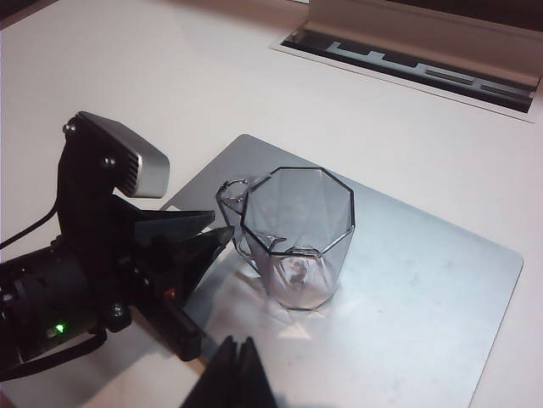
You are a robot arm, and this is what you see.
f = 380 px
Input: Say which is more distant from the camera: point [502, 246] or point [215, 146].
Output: point [215, 146]
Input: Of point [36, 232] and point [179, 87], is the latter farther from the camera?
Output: Yes.
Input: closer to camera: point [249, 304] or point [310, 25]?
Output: point [249, 304]
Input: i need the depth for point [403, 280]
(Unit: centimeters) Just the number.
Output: 33.9
